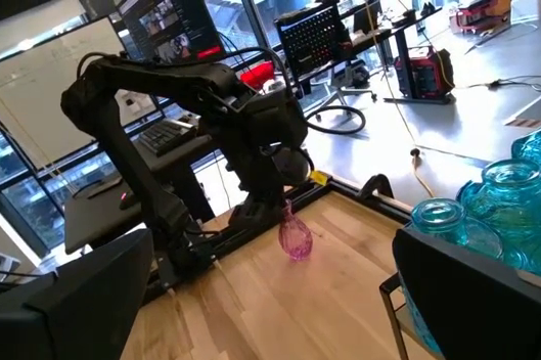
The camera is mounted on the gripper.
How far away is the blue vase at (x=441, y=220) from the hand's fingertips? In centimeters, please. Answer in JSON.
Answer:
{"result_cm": 14.0}
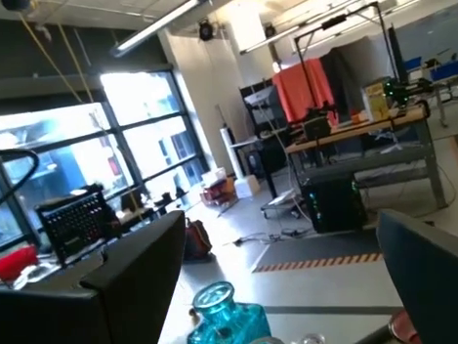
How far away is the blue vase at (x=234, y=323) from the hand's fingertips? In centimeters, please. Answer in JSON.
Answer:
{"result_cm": 25.7}
